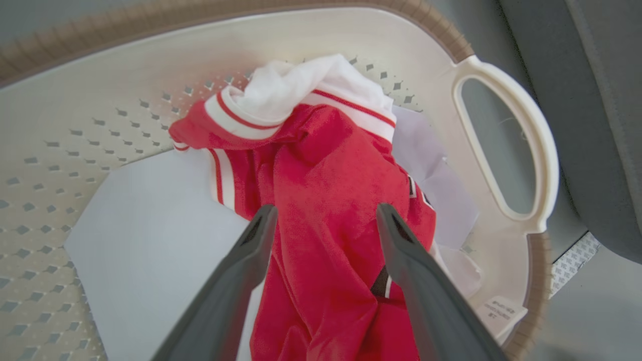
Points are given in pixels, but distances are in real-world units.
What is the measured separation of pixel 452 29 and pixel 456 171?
0.088 meters

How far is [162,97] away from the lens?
14.3cm

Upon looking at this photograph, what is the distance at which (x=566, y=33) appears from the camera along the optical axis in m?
0.252

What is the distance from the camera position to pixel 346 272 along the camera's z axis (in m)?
0.134

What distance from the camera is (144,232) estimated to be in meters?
0.169

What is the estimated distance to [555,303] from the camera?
37.2cm

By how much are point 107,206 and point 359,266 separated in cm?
17.6

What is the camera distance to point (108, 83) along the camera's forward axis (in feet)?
0.381

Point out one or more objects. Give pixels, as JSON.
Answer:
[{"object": "jersey", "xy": [321, 165]}]

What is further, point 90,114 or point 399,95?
point 399,95

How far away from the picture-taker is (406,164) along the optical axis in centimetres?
18.5

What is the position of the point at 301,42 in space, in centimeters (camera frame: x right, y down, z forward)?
(-1.2, -9.2, 14.8)

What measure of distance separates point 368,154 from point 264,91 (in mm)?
65

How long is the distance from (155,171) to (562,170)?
0.483m

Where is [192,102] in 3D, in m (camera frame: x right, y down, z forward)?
(-0.084, -0.059, 0.158)

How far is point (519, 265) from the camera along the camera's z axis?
0.145 metres

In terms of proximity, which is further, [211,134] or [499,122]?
[499,122]

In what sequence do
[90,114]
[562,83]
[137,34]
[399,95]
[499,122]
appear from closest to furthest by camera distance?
[137,34]
[90,114]
[399,95]
[562,83]
[499,122]
